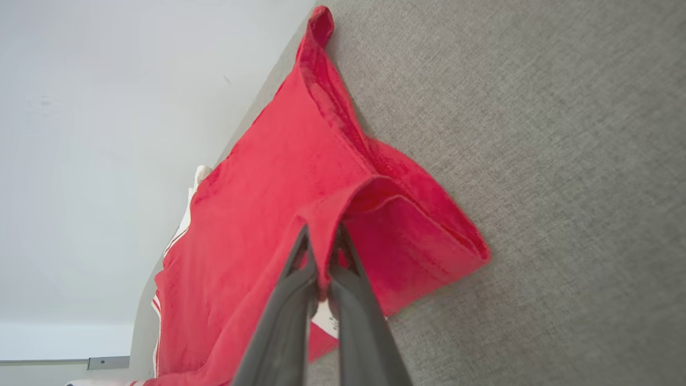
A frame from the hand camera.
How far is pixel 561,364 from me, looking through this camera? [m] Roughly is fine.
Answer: Approximately 0.10m.
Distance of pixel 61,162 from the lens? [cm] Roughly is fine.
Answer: Approximately 56cm.
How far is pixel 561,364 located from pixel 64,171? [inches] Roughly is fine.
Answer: Approximately 32in.
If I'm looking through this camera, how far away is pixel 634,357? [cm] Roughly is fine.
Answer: Approximately 8cm.
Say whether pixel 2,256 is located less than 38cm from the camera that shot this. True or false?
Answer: False.
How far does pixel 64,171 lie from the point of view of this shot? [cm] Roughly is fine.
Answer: Approximately 57cm.
